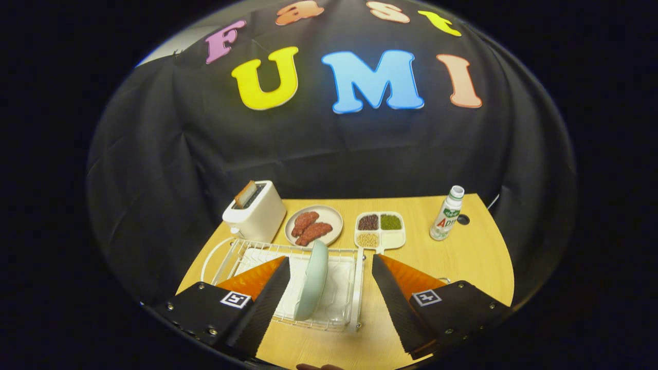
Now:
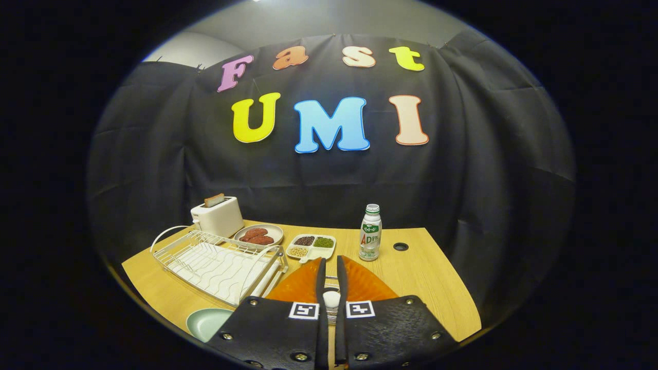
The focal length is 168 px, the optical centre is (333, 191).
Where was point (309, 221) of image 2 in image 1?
[360, 190]
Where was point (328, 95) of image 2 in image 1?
[364, 47]
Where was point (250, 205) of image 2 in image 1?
[284, 181]
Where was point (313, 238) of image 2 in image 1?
[377, 217]
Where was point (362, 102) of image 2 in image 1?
[409, 56]
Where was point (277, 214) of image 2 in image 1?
[320, 185]
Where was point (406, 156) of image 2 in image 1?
[461, 119]
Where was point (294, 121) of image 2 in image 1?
[326, 76]
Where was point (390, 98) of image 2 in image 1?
[438, 56]
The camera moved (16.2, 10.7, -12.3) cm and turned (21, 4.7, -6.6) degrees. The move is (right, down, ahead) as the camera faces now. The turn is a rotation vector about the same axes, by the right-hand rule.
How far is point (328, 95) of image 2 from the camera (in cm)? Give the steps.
Match in image 1: (364, 47)
Lens distortion: too large to triangulate
Estimated depth ≈ 70.5 cm
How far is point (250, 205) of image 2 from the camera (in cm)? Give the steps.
Match in image 1: (284, 181)
Lens distortion: too large to triangulate
Estimated depth ≈ 87.0 cm
